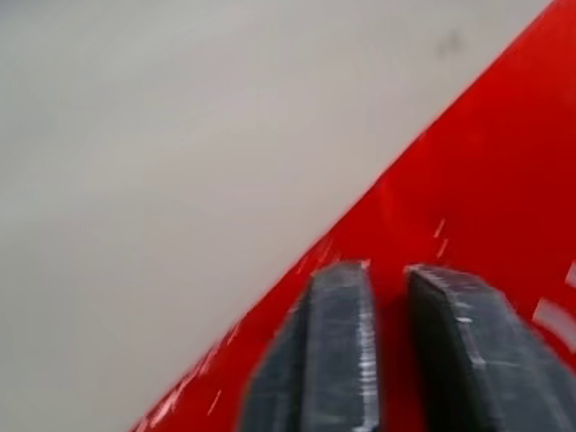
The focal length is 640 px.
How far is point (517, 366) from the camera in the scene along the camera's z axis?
6.8cm

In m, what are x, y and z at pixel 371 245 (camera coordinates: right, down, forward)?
(0.015, 0.005, 0.114)

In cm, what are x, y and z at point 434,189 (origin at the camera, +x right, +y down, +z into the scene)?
(2.8, -0.5, 11.8)

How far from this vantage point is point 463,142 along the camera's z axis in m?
0.122

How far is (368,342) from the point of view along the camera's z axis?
0.236 feet

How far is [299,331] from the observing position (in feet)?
0.253

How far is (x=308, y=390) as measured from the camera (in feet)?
0.219

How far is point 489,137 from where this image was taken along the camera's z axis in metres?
0.122

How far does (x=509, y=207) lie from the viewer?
0.114 m

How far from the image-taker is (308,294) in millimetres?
84

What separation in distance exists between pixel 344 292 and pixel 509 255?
41 millimetres

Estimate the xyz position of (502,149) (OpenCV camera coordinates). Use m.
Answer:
(0.042, -0.013, 0.121)

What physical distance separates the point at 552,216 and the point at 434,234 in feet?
0.070

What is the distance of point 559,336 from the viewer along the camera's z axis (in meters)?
0.101
